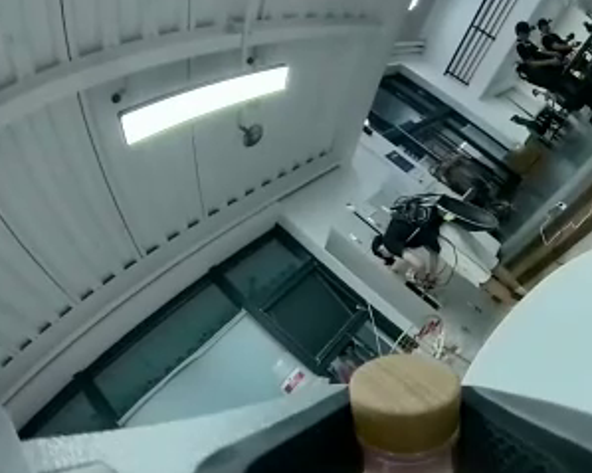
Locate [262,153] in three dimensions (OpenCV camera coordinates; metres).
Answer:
(-0.371, -0.856, 3.216)

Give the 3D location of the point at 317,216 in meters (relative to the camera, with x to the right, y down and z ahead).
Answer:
(0.247, -0.233, 3.593)

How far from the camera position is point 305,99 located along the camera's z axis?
3.039 m

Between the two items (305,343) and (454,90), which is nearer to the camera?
(305,343)

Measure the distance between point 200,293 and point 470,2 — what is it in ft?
22.491

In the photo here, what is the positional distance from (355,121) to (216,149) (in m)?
1.785

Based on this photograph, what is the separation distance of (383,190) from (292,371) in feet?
7.085

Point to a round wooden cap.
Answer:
[406,404]

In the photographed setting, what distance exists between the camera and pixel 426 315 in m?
2.562

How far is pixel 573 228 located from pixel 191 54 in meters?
2.976

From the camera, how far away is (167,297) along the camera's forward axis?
10.560 feet

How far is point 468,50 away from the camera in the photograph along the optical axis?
493.7 cm

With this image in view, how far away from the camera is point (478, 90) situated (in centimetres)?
513.5

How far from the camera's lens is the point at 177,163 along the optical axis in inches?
100.47

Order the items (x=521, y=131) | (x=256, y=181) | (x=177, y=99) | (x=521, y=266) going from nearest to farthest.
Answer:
(x=177, y=99) < (x=521, y=266) < (x=256, y=181) < (x=521, y=131)

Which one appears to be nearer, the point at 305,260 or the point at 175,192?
the point at 175,192

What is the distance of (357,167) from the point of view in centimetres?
420.0

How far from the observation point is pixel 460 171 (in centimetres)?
413.1
